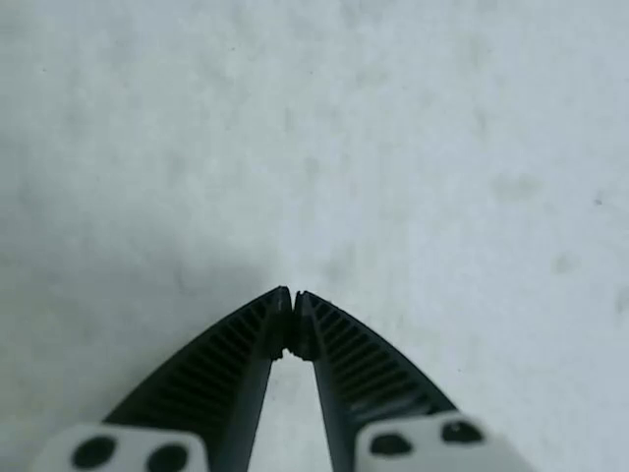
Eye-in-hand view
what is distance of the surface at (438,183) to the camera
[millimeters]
I'd estimate 186 millimeters.

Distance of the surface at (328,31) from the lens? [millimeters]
It's about 172 millimeters away.

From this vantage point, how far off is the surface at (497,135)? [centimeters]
The depth is 19.4 centimeters.

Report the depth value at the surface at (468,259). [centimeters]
About 19.0 centimeters from the camera.

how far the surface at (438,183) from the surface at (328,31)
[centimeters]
Around 7.4 centimeters.

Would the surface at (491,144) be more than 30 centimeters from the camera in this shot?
No

